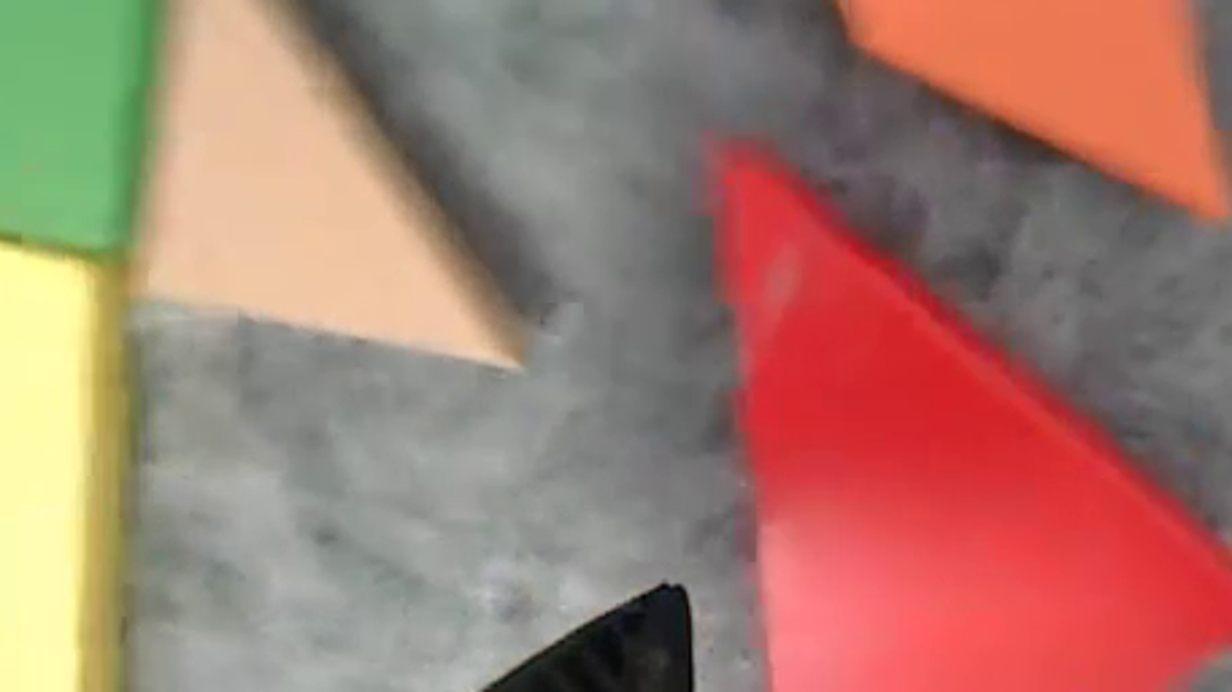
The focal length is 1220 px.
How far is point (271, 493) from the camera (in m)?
0.128
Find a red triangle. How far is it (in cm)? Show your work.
Location: (987, 596)
Opposite edges: (761, 558), (1185, 511)
Apparent size = √((1185 − 761)² + (558 − 511)²) = 427 px
Real size ≈ 4.1 cm
Distance = focal length × real size / apparent size = 1220 × 4.1 / 427 = 11.7 cm
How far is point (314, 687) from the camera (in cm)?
13.7
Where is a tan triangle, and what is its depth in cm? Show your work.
Location: (285, 214)
Opposite edges: (142, 286), (371, 123)
Apparent size = √((371 − 142)² + (286 − 123)²) = 281 px
Real size ≈ 2.6 cm
Distance = focal length × real size / apparent size = 1220 × 2.6 / 281 = 11.3 cm
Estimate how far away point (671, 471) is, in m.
0.126
